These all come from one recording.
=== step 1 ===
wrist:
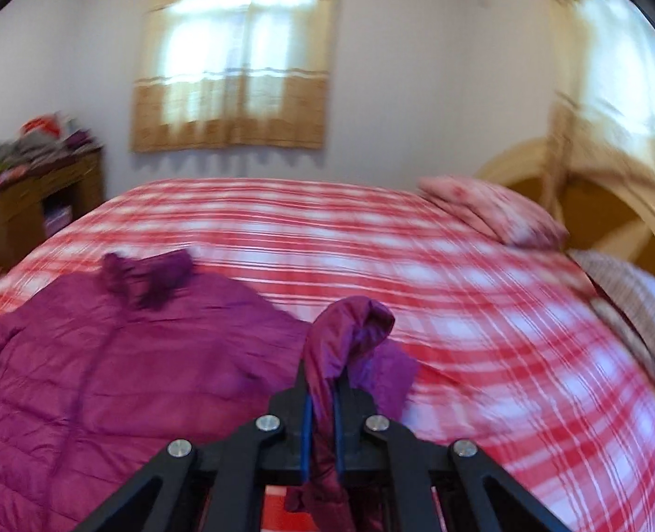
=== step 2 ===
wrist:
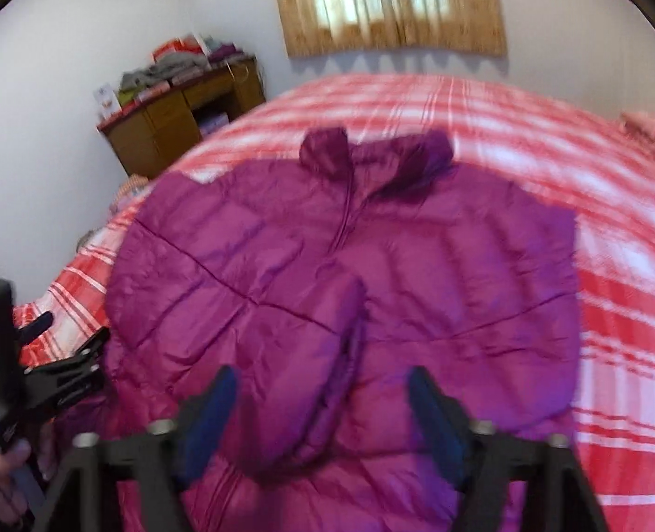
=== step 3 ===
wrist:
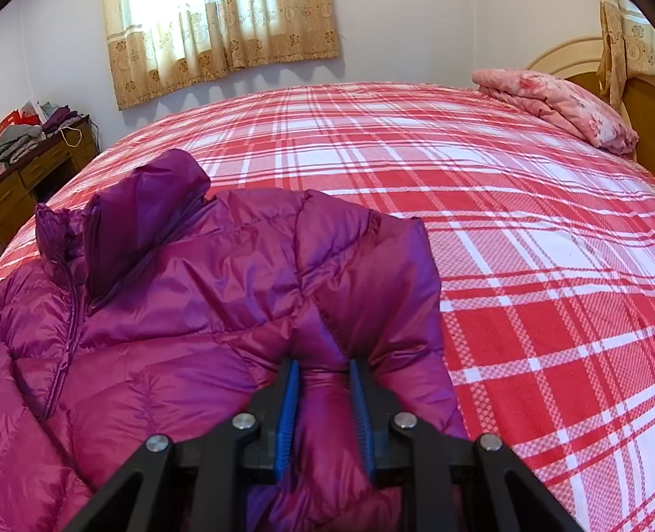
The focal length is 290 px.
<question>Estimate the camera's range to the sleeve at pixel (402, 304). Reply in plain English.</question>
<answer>The distance from the camera to the sleeve at pixel (402, 304) comes out to 0.106 m.</answer>
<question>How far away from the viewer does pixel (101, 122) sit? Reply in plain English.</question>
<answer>The distance from the camera to pixel (101, 122) comes out to 1.396 m.</answer>
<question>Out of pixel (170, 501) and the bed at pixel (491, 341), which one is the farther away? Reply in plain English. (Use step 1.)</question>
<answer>Measured from the camera, the farther of pixel (170, 501) and the bed at pixel (491, 341) is the bed at pixel (491, 341).</answer>
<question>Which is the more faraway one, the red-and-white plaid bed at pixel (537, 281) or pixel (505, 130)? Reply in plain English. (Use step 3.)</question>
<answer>Between the red-and-white plaid bed at pixel (537, 281) and pixel (505, 130), the more distant from the lens is pixel (505, 130).</answer>
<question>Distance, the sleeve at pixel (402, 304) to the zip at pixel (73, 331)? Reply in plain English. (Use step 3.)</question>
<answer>The straight-line distance between the sleeve at pixel (402, 304) and the zip at pixel (73, 331) is 0.195 m.</answer>
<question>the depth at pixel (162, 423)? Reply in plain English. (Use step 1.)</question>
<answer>The estimated depth of pixel (162, 423) from the camera is 0.184 m.</answer>
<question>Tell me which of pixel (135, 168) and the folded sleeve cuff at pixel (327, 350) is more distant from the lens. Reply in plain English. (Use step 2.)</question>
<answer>Of pixel (135, 168) and the folded sleeve cuff at pixel (327, 350), the one farther from the camera is pixel (135, 168).</answer>
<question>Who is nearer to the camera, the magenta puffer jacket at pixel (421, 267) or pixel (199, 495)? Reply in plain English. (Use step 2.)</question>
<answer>Between the magenta puffer jacket at pixel (421, 267) and pixel (199, 495), the one more in the foreground is pixel (199, 495).</answer>
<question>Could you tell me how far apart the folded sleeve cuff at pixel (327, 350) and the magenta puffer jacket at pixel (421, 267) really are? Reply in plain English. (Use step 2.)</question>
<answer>The segment joining the folded sleeve cuff at pixel (327, 350) and the magenta puffer jacket at pixel (421, 267) has a length of 0.088 m.</answer>
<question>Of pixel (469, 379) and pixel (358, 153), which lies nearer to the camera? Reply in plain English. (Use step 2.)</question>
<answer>Comparing how far pixel (469, 379) and pixel (358, 153) are from the camera, the nearer is pixel (469, 379).</answer>
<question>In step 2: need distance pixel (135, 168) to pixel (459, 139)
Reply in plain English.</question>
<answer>Pixel (135, 168) and pixel (459, 139) are 1.898 m apart.</answer>
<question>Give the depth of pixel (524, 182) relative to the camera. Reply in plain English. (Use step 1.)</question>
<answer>The distance from the camera to pixel (524, 182) is 1.149 m.</answer>
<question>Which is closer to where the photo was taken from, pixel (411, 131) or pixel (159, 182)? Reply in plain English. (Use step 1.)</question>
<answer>Of pixel (411, 131) and pixel (159, 182), the lower depth value goes to pixel (159, 182).</answer>
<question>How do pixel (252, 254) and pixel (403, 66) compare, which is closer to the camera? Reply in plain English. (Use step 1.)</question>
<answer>Between pixel (403, 66) and pixel (252, 254), the nearer to the camera turns out to be pixel (252, 254).</answer>
